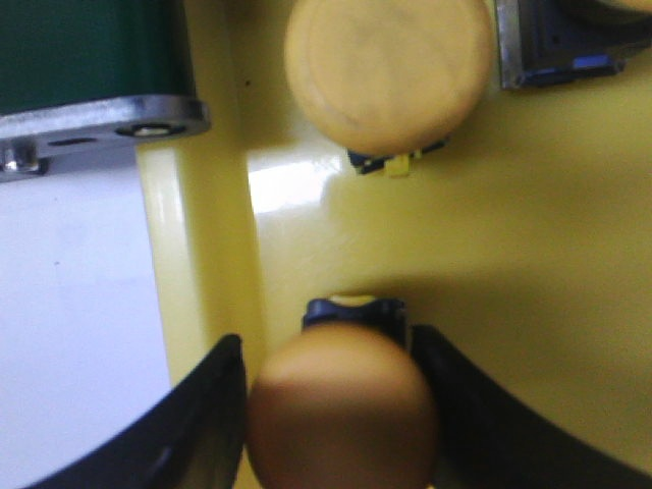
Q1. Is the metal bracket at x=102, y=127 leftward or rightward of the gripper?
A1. Left

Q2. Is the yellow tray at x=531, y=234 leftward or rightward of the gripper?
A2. Right

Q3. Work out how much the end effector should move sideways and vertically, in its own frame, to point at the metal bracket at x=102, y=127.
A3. Left: 5.2 centimetres; up: 5.3 centimetres

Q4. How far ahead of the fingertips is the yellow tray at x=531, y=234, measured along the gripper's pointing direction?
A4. 5.8 centimetres

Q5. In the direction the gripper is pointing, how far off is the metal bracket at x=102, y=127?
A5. 1.4 centimetres

